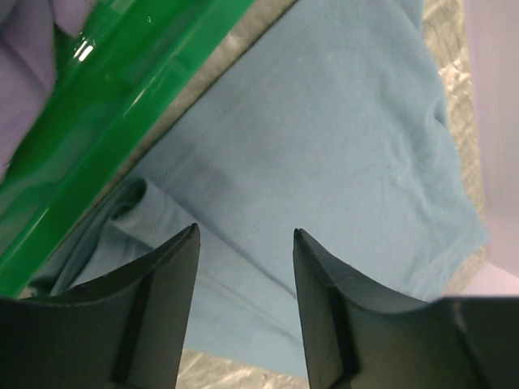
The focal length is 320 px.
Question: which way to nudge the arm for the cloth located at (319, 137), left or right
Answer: Right.

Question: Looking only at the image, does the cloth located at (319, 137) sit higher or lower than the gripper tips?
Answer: Higher.

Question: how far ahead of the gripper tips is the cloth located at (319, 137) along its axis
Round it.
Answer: 4 in.

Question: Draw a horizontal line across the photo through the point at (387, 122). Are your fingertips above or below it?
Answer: Below.

